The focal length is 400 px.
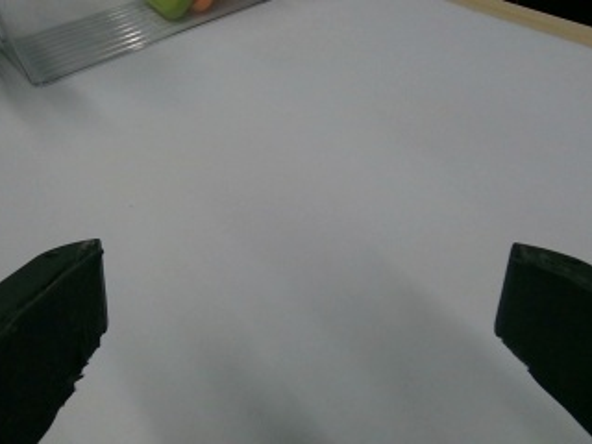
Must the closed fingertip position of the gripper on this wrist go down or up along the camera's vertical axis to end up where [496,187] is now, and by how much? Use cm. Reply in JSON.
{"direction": "up", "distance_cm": 2.6}

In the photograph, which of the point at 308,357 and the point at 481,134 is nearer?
the point at 308,357

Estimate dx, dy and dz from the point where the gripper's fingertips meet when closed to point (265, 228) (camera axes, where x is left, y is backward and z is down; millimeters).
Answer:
(16, -103, -3)

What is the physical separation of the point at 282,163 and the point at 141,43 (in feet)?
0.657

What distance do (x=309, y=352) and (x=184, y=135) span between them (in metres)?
0.167

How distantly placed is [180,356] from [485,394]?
124mm

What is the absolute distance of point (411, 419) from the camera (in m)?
0.157

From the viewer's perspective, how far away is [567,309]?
7.9cm

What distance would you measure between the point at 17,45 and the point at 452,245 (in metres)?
0.363

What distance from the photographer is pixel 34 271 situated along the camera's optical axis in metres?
0.071

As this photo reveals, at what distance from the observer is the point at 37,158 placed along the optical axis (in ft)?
0.807

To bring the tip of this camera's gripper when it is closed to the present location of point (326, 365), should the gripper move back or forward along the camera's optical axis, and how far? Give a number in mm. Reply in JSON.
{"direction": "forward", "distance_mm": 56}

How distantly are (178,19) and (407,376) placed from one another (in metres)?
0.362

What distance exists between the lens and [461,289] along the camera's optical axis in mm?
195

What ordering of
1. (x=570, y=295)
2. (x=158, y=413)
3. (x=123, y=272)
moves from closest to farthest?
(x=570, y=295), (x=158, y=413), (x=123, y=272)

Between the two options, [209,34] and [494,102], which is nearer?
[494,102]

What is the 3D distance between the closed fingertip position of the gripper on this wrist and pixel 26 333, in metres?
0.068

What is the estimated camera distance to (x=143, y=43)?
343 mm

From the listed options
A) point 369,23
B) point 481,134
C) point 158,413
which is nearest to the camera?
point 158,413

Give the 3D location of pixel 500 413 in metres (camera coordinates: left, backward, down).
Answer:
(-0.077, -0.160, 0.073)

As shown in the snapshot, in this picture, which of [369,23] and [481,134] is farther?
[369,23]

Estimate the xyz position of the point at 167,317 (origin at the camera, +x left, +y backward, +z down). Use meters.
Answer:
(0.059, -0.180, 0.044)

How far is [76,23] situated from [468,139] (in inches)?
14.29

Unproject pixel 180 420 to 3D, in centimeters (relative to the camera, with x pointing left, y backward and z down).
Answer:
(4.5, -15.2, 7.7)

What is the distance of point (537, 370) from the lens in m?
0.086

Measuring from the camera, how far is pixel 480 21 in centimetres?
38.0

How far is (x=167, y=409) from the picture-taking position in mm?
154
